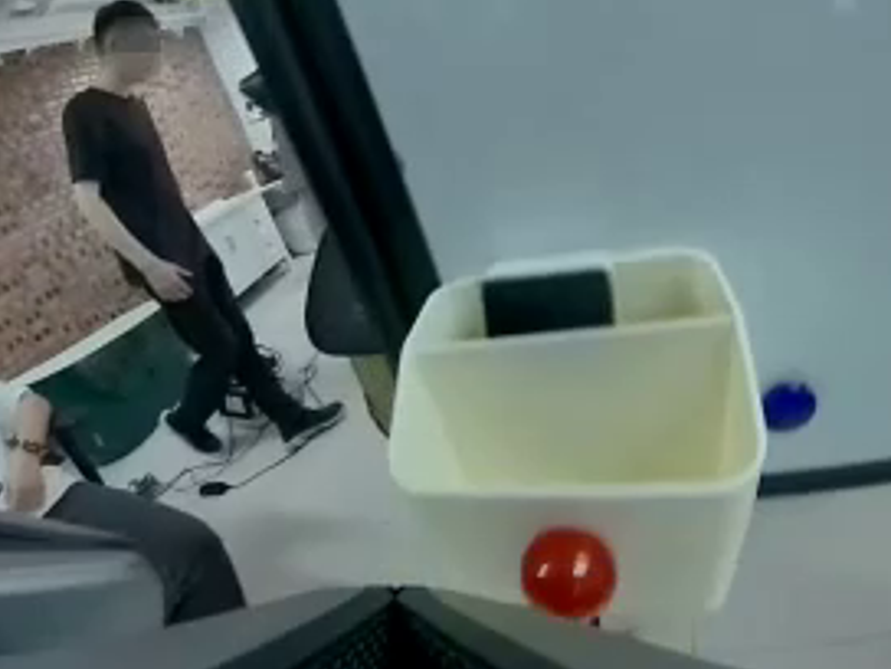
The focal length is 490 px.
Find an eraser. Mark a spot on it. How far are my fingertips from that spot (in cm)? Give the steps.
Where the fingertips would meet: pixel (364, 582), depth ≈ 10.7 cm
Eraser: pixel (545, 300), depth ≈ 19.2 cm
Ahead = object depth − fingertip depth = 19.2 − 10.7 = 8.5 cm
Right of the fingertips ≈ 6.7 cm
Down from the fingertips ≈ -7.3 cm
Straight-line distance = √(ahead² + right² + down²) = √(8.5² + 6.7² + (-7.3)²) = 13.1 cm
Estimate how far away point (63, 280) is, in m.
2.745
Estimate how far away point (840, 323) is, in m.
0.168
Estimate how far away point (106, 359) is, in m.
2.223
